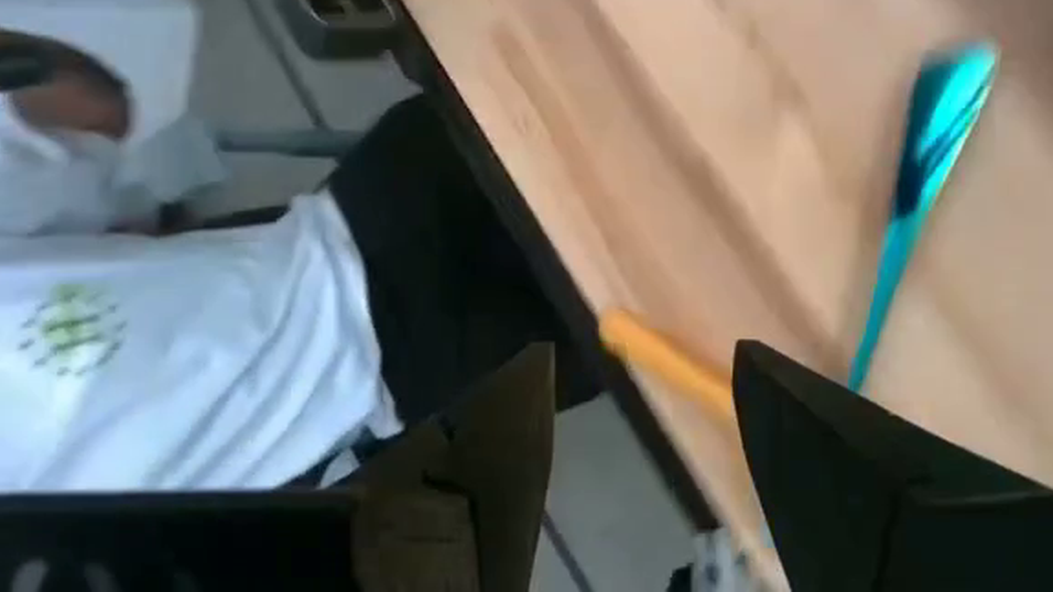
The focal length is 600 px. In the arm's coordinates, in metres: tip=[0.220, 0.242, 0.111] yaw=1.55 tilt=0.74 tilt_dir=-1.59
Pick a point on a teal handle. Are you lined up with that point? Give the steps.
Teal handle: at (953, 87)
Going straight down, the gripper lands at: (881, 224)
Error right in the image: about 0.013 m
Error up in the image: about 0.044 m
Image right, in the arm's axes = (cos(yaw), sin(yaw)) = (cos(1.55), sin(1.55)) = (0.021, 1.000)
Image up, in the arm's axes = (-sin(yaw), cos(yaw)) = (-1.000, 0.021)
Move = error right * image right + error up * image up = 0.013 * (0.021, 1.000) + 0.044 * (-1.000, 0.021) = (-0.044, 0.014) m
Goal = tip + move = (0.220, 0.242) + (-0.044, 0.014) = (0.176, 0.256) m
Distance to move = sqrt((-0.044)^2 + 0.014^2) = 0.046 m
Lined up (within 0.02 m)? 0.046 >= 0.02, so no
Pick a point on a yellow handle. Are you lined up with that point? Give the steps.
Yellow handle: at (647, 350)
Going straight down, the gripper lands at: (881, 224)
Error right in the image: about -0.085 m
Error up in the image: about -0.075 m
Image right, in the arm's axes = (cos(yaw), sin(yaw)) = (cos(1.55), sin(1.55)) = (0.021, 1.000)
Image up, in the arm's axes = (-sin(yaw), cos(yaw)) = (-1.000, 0.021)
Move = error right * image right + error up * image up = -0.085 * (0.021, 1.000) + (-0.075) * (-1.000, 0.021) = (0.073, -0.087) m
Goal = tip + move = (0.220, 0.242) + (0.073, -0.087) = (0.293, 0.155) m
Distance to move = sqrt(0.073^2 + (-0.087)^2) = 0.114 m
Lined up (within 0.02 m)? 0.114 >= 0.02, so no
